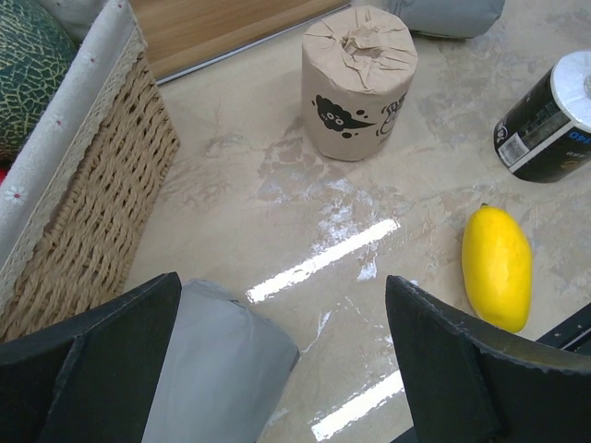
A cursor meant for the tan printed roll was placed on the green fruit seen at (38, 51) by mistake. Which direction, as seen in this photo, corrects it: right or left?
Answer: right
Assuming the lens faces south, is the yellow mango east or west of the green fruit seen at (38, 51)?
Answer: west
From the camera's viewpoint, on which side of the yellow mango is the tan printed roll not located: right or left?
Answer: right
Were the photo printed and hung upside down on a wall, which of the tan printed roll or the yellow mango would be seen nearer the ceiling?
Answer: the yellow mango
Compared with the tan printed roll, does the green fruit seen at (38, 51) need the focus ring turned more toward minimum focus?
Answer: yes
